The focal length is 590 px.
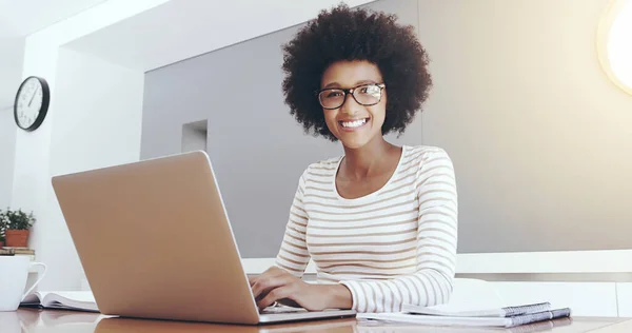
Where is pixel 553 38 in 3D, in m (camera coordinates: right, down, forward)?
(0.96, -0.52, 2.38)

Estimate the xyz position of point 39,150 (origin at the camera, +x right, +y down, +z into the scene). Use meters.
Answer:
(-1.76, -0.10, 3.75)

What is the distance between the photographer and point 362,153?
4.80 ft

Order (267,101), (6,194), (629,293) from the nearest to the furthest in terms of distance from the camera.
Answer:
(629,293)
(267,101)
(6,194)

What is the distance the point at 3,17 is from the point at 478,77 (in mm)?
2908

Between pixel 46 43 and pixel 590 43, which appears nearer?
pixel 590 43

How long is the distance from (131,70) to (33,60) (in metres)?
0.63

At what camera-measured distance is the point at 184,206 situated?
2.23ft

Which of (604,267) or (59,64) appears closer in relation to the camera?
(604,267)

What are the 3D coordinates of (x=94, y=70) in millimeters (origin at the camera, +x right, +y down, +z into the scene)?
(-1483, -644, 3930)

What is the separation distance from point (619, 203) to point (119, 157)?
10.2 feet

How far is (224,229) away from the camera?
661mm

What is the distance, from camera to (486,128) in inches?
98.8

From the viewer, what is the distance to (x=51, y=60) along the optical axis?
12.5ft

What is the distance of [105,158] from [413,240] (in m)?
3.13

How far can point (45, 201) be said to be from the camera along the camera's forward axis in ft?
11.9

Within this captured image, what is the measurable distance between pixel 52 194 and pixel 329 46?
2770 mm

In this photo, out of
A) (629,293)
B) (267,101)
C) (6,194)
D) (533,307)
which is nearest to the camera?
(533,307)

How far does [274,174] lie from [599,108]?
1.68 meters

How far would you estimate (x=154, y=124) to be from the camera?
3.99 m

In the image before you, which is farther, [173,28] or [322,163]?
[173,28]

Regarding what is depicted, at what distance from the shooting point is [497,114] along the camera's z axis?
8.16ft

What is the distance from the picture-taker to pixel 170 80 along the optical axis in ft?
13.0
